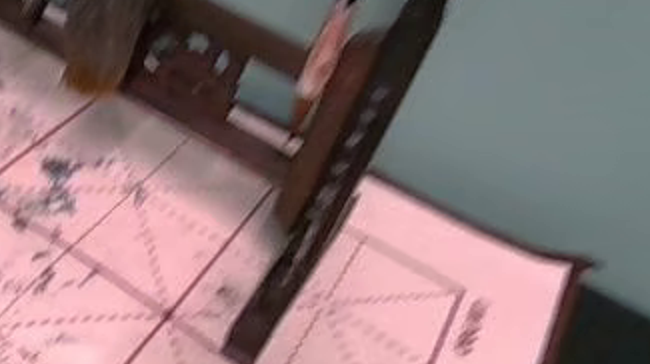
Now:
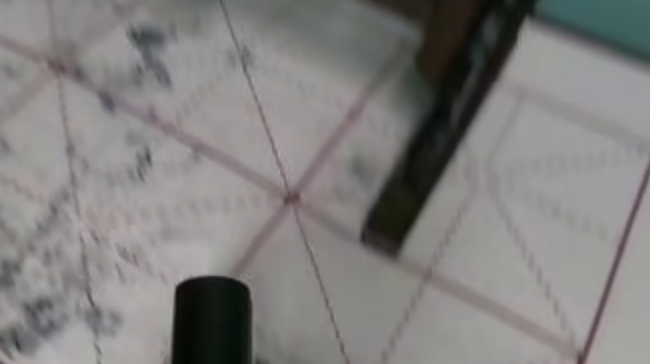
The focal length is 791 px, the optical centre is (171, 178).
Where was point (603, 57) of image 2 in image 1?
[424, 213]
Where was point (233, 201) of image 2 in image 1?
[119, 313]
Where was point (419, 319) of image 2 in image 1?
out of view
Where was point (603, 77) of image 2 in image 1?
[423, 229]
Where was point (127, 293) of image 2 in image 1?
out of view
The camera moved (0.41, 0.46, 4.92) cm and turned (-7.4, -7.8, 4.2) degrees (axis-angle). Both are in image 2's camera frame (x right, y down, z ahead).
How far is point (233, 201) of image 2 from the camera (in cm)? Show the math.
Match in image 1: (119, 313)
Lens distortion: small
With the camera's turn undone = (119, 313) rotated by (7.4, 7.8, -4.2) degrees = (233, 209)
Parallax in y = 209 - 201 = 8 px, too small to triangulate
Depth by eye ≈ 23.3 cm
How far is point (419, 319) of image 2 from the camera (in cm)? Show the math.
Match in image 1: out of view, so can't triangulate
Depth by eye ≈ 21.3 cm
